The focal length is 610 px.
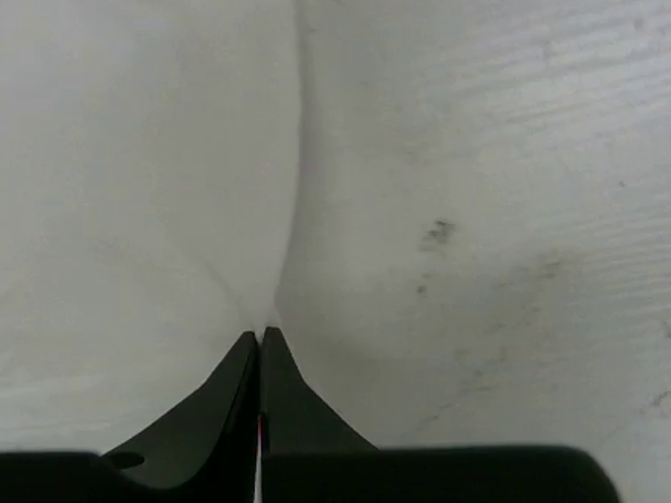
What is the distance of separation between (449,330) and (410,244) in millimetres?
28

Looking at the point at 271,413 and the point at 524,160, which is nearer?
the point at 271,413

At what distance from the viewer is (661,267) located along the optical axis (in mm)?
164

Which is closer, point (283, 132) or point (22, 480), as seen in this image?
point (22, 480)

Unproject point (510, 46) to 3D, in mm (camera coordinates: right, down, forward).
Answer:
(47, -56, 169)

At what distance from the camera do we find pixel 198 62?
7.71 inches

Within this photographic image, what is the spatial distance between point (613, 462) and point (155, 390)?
148 millimetres

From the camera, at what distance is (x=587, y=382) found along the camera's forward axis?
172 millimetres

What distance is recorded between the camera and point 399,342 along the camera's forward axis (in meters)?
0.186

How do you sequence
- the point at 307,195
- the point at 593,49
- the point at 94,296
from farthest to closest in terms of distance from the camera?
the point at 94,296, the point at 307,195, the point at 593,49

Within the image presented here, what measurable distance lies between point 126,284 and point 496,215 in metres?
0.128

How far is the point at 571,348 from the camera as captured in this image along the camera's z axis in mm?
172

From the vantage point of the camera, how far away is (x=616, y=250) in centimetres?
16.7

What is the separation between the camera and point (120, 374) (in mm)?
217

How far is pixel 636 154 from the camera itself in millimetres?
163

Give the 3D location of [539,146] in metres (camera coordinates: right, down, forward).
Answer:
(0.055, -0.028, 0.169)

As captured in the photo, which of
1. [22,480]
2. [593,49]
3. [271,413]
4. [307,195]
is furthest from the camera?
[307,195]

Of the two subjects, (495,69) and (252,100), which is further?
(252,100)

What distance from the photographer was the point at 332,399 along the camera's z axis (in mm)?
193

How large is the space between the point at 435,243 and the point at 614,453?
7.6cm

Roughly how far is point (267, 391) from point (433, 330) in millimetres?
90

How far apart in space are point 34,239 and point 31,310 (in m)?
0.028

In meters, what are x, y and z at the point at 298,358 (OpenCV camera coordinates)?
(-0.012, 0.035, 0.195)
